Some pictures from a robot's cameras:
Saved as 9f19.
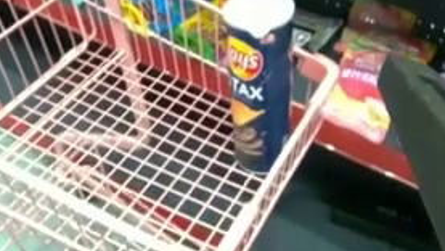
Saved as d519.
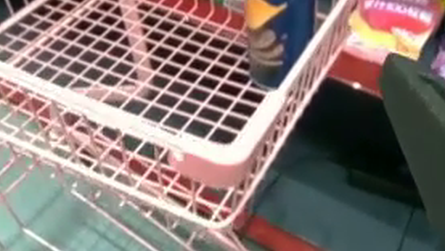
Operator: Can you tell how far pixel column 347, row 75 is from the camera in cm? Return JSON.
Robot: {"answer_cm": 76.3}
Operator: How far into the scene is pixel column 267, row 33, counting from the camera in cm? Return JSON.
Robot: {"answer_cm": 49.6}
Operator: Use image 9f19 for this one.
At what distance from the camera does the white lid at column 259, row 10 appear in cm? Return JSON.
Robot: {"answer_cm": 51.6}
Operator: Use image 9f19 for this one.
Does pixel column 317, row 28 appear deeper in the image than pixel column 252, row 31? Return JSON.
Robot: {"answer": true}
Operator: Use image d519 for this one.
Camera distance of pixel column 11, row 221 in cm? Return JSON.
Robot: {"answer_cm": 106.7}
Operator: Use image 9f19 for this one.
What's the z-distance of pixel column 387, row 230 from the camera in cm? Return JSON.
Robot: {"answer_cm": 116.3}
